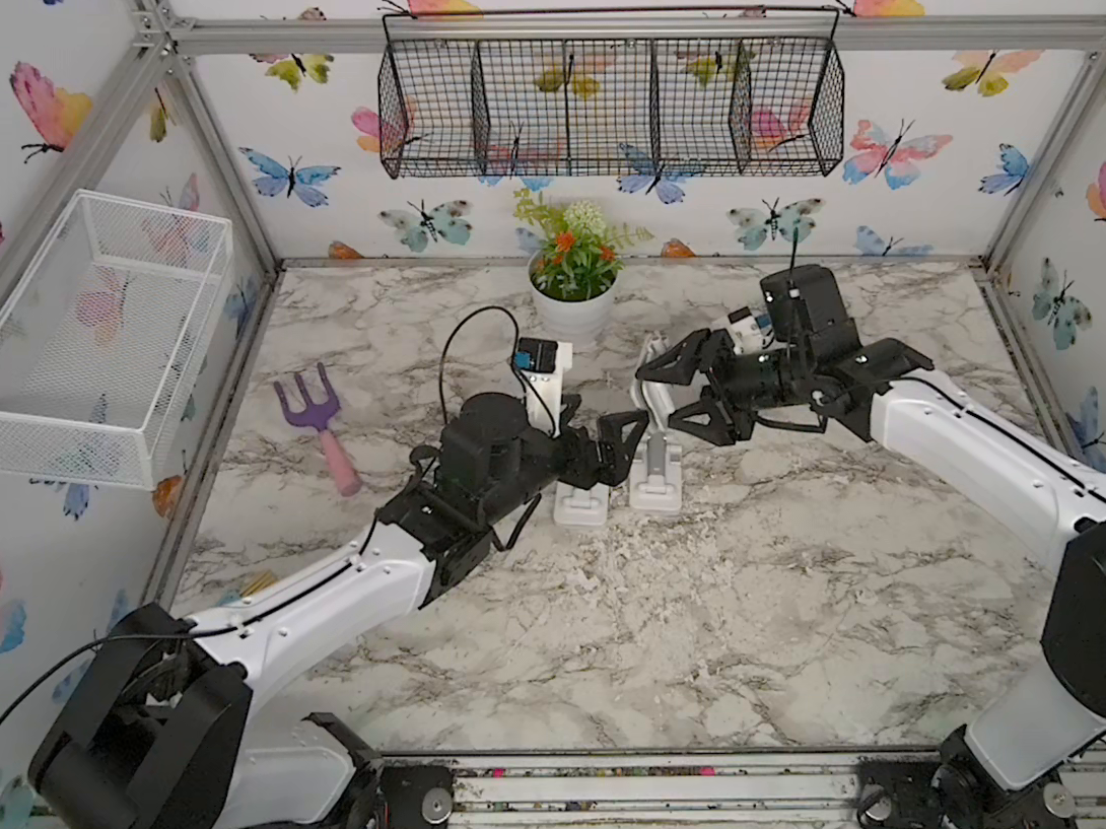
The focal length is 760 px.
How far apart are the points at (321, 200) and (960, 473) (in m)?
0.985
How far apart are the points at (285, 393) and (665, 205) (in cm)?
62.7
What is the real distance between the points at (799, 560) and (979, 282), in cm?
60.1
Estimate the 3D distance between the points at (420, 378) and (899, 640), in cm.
69.5
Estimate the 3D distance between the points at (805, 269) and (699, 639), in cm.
44.1
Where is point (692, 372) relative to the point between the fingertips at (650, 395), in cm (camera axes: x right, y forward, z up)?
3.6, -7.0, 2.7
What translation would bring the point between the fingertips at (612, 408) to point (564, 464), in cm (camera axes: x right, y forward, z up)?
-4.7, -8.6, -4.5
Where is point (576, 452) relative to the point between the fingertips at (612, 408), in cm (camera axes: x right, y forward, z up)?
-3.5, -9.8, -3.1
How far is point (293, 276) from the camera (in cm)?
122.7
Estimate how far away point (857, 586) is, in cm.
90.2
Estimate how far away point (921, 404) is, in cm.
57.9
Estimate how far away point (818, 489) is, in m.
0.985
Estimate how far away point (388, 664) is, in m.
0.847
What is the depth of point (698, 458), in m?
1.010
